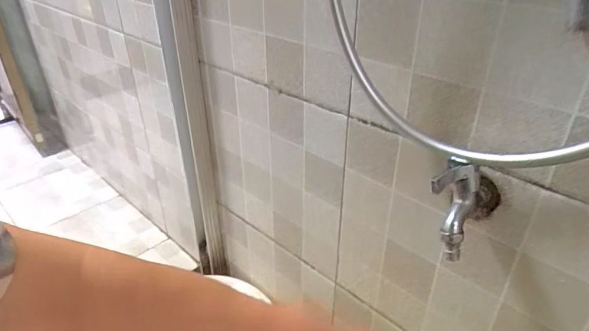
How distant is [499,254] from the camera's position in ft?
1.399

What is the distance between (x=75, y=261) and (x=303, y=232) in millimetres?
425

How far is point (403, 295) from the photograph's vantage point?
562mm

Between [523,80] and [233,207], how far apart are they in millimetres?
583

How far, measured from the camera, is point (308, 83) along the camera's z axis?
20.94 inches

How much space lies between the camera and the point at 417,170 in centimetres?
45.8

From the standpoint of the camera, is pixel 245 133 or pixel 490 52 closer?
pixel 490 52

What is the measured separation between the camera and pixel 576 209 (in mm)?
357

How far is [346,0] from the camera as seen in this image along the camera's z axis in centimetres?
42.6

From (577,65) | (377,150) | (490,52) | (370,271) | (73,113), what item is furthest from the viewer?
(73,113)

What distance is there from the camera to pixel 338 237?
2.004 ft

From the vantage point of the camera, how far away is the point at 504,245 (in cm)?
41.8

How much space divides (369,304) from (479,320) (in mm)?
177

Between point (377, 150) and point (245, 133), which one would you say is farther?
point (245, 133)

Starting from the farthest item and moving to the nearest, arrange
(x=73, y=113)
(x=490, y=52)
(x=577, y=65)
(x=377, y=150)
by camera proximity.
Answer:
(x=73, y=113), (x=377, y=150), (x=490, y=52), (x=577, y=65)

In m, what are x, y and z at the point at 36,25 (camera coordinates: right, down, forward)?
(-0.800, -0.433, 1.252)

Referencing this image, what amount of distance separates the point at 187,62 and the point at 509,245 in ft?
2.039

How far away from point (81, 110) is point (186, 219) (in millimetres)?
579

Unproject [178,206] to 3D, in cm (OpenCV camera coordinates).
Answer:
(-30.1, 10.6, 105.0)

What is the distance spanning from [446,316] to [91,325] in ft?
1.380

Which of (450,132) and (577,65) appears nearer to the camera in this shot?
(577,65)

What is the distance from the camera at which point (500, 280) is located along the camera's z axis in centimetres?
44.0

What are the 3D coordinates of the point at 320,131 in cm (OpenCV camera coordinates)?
(3.6, -4.7, 55.1)
